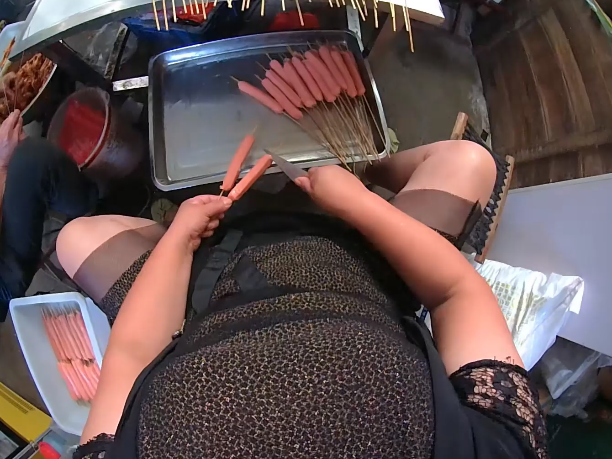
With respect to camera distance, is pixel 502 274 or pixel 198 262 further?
pixel 502 274

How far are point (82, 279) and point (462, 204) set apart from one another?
2.029ft

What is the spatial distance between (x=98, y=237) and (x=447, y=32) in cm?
138.1

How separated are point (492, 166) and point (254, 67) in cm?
50.0

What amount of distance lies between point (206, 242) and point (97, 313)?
253 millimetres

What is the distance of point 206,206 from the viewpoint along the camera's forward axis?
452 millimetres

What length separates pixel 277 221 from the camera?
566 mm

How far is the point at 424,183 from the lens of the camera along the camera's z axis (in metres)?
0.446

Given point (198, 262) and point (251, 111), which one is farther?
point (251, 111)

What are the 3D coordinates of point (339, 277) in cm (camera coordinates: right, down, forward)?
(4.4, 6.2, 35.7)

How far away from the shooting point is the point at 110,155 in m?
0.586

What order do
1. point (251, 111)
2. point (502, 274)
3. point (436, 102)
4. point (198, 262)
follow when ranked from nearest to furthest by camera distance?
point (198, 262), point (251, 111), point (502, 274), point (436, 102)

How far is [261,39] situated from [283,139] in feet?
0.802

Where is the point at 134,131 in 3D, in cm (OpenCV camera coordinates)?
(-49.9, -28.7, 67.7)

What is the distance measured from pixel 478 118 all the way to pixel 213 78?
95.7cm

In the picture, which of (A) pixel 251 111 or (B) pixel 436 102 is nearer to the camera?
(A) pixel 251 111

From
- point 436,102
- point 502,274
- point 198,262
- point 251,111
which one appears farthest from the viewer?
point 436,102

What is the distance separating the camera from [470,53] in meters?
0.882

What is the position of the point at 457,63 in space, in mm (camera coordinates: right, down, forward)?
(644, -672, 887)

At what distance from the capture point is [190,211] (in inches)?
16.87

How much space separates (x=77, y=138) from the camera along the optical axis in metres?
0.505

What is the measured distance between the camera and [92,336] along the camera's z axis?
382mm

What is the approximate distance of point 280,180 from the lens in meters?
0.686
